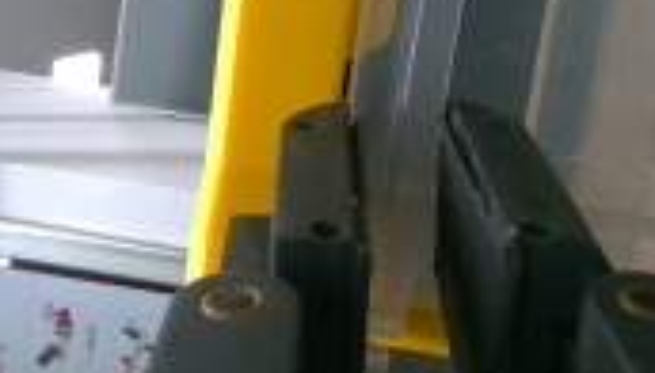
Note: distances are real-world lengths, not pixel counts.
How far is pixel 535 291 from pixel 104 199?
138.7 centimetres

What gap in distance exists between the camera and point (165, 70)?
1.981m

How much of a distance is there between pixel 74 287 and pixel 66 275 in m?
0.024

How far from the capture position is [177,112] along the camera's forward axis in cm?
200.4

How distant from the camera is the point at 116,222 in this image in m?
1.412

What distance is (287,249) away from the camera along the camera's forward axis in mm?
77

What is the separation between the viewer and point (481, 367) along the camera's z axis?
8.5cm

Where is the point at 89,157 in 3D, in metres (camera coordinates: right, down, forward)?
(-0.443, -0.054, 1.529)

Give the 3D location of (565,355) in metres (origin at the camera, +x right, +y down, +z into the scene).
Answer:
(0.022, 0.016, 0.079)

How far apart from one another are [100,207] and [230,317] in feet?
4.567

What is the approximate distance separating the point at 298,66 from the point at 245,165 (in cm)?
1.4

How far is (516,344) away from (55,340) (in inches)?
59.18

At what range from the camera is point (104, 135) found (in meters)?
1.703

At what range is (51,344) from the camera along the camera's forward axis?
58.11 inches

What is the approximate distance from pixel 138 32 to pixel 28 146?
536 mm

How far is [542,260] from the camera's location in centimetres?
7.8

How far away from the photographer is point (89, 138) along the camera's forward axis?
1.662 m

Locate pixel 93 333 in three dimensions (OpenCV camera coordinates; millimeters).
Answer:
(-411, 255, 1461)
